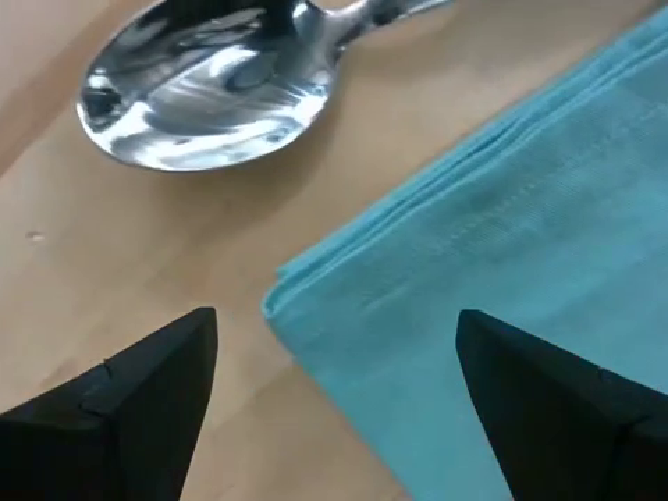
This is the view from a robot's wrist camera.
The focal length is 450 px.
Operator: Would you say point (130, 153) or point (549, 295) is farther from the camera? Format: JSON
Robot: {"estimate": "point (549, 295)"}
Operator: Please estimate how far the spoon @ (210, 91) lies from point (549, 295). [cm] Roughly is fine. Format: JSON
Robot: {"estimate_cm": 10}
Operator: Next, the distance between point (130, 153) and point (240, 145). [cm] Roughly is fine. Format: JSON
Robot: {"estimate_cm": 2}
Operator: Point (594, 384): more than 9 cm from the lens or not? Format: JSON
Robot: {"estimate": false}
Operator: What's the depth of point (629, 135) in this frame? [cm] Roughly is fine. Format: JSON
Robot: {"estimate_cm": 11}
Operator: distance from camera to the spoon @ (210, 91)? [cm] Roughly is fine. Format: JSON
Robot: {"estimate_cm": 9}
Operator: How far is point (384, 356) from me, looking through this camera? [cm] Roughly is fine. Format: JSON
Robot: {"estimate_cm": 12}
